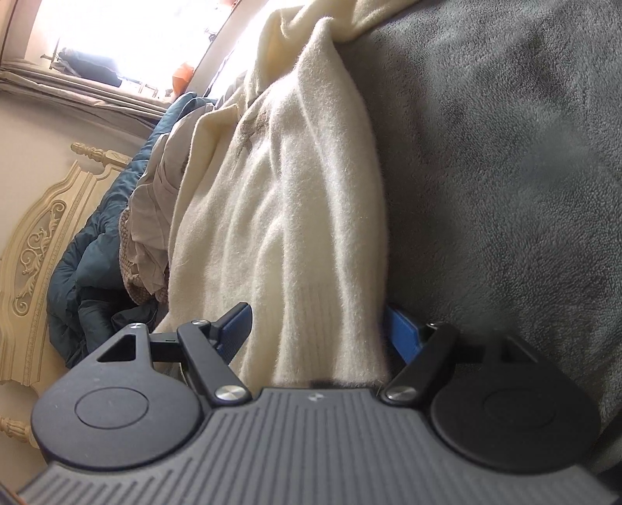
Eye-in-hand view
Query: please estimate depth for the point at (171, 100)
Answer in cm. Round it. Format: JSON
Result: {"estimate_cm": 200}
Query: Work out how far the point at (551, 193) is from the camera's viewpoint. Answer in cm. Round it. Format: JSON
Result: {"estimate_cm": 9}
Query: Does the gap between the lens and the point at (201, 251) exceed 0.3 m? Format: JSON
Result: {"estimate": true}
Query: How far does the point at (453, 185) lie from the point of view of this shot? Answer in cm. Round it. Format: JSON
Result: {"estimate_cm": 14}
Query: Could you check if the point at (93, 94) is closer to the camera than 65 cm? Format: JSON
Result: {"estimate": false}
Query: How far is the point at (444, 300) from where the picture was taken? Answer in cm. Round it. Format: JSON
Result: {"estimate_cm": 13}
